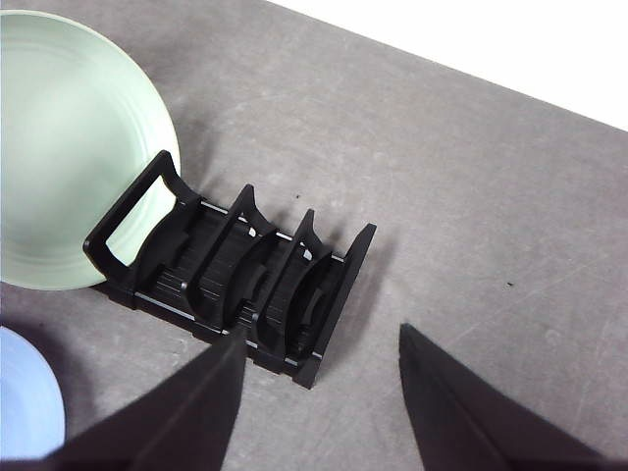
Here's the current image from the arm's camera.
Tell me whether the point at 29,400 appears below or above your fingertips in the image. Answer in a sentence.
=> In the image, the point at 29,400 is below the fingertips.
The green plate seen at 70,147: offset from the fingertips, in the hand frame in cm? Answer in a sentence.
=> It needs 20.1 cm to the left, 0.8 cm up and 25.2 cm forward.
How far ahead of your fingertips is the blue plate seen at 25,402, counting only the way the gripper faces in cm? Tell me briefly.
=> About 14.4 cm.
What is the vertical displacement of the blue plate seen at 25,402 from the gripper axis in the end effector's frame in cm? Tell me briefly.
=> Just 15.2 cm down.
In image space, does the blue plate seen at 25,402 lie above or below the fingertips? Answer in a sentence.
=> In the camera image, the blue plate seen at 25,402 is below the fingertips.
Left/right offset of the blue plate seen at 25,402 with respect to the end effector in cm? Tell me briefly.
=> Best guess: 21.0 cm to the left.
